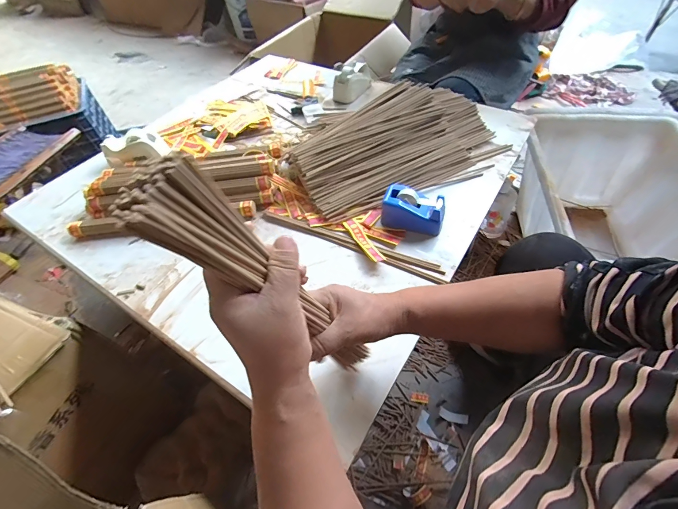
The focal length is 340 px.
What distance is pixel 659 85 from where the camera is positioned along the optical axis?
121.0 cm

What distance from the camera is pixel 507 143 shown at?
2.229 ft

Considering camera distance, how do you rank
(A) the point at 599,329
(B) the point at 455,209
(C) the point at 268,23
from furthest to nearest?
(C) the point at 268,23
(B) the point at 455,209
(A) the point at 599,329

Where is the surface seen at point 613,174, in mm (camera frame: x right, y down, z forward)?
(819, -239, 979)

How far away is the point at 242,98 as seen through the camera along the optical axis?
87.4 cm

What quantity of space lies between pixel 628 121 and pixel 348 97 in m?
0.780

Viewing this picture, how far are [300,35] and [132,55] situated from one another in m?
1.620

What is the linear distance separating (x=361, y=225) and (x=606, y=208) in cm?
97.3

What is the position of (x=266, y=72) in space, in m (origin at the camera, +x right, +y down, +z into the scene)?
(-0.201, -0.510, 0.951)

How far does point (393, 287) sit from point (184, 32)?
2.615m

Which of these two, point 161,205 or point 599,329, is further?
point 599,329

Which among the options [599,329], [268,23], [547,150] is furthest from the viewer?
[268,23]

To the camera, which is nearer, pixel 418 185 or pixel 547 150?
pixel 418 185

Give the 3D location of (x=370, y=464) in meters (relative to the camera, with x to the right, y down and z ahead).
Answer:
(0.070, 0.453, 0.728)

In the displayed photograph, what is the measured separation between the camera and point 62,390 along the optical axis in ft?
1.793

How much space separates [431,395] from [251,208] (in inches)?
23.72

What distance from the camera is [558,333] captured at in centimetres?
31.0

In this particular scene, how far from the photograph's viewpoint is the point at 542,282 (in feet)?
1.066

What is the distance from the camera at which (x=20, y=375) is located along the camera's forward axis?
49.8 cm

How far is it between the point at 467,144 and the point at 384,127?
0.178 m

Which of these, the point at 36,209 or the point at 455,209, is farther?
the point at 36,209

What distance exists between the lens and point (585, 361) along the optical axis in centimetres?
23.1

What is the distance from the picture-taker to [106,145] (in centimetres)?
69.8
